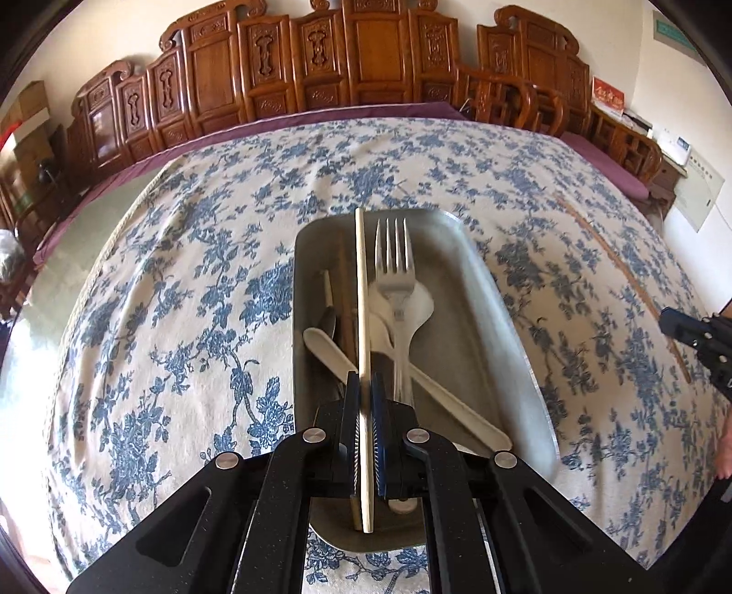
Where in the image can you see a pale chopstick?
(362,292)

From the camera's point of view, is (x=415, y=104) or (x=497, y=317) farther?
(x=415, y=104)

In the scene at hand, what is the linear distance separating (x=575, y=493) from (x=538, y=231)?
27.5 cm

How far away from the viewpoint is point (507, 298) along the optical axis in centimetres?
22.2

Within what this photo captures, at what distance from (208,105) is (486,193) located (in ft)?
4.076

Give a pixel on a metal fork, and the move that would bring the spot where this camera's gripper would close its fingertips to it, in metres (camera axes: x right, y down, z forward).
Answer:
(395, 265), offset (0.021, -0.067, 0.063)

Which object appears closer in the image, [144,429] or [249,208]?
[144,429]

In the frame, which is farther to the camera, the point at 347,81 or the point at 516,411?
the point at 347,81

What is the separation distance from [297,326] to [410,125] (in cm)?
50.9

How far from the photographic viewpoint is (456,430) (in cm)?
16.2

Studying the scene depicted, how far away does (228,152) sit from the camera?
0.436 m

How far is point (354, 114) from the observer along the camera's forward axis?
84.0cm

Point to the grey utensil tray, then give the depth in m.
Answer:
(496, 328), 0.162 m

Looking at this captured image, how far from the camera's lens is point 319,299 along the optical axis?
0.216 meters

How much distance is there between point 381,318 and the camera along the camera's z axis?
186mm

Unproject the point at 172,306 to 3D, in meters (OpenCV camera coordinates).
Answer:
(-0.187, -0.005, 0.227)

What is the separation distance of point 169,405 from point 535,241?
0.386m

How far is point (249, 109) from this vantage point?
0.898 m

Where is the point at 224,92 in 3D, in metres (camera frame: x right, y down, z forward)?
(-0.603, -0.937, 0.813)

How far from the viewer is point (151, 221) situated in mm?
322
